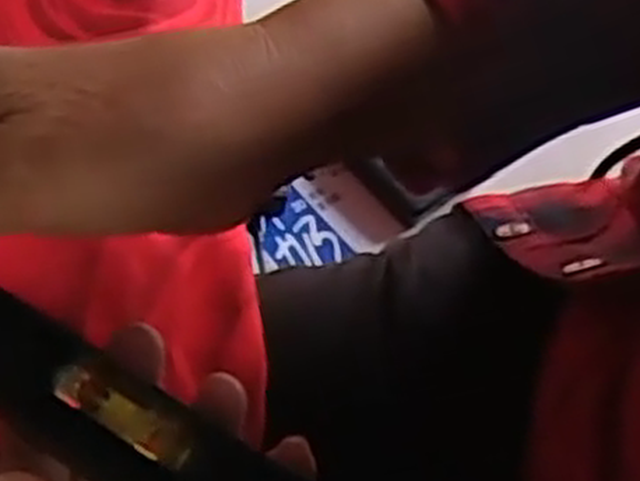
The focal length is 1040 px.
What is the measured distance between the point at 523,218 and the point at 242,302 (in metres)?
0.14

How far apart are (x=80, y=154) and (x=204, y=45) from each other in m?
0.04

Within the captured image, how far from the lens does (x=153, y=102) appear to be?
0.25 metres

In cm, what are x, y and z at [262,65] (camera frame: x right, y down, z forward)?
(-1.5, -4.4, 26.2)

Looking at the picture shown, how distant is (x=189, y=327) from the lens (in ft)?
1.24

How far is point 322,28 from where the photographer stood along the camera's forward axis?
275 millimetres

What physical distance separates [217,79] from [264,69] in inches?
0.52

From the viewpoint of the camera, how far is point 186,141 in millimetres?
248

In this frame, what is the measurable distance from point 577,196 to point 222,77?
0.27 meters

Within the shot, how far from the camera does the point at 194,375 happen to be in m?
0.38

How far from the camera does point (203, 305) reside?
0.38 meters

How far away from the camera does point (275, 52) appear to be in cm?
26.6

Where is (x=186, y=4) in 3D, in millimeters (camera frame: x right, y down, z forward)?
(-58, -103, 448)

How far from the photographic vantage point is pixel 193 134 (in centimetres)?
24.9

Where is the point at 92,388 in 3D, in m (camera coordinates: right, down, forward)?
(-0.058, 0.037, 0.265)

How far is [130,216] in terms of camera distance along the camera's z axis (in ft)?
0.83

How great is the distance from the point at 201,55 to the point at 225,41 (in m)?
0.01
